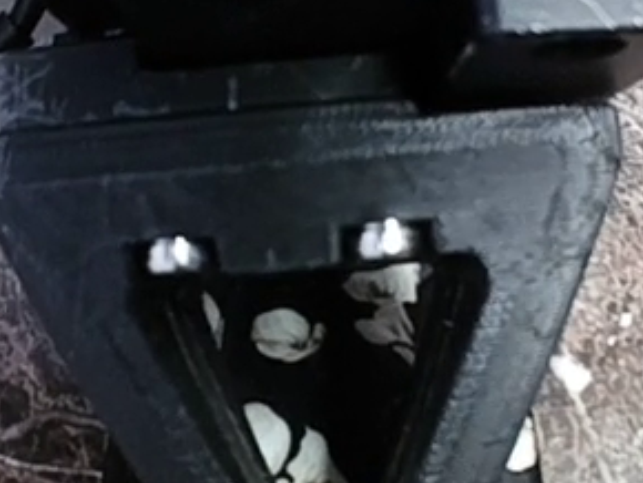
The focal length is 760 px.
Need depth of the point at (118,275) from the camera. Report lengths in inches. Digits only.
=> 2.9
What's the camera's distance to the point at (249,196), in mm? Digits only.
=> 71
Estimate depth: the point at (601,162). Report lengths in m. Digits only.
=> 0.071
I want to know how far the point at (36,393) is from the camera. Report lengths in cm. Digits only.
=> 13.6
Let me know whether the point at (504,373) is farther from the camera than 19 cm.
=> No.
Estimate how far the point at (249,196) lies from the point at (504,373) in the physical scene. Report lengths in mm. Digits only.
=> 32
